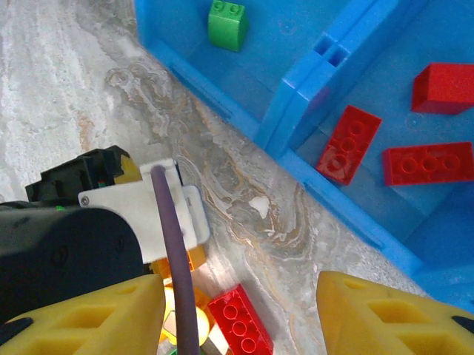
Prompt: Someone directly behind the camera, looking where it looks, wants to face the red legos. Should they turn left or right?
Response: right

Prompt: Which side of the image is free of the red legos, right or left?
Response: left

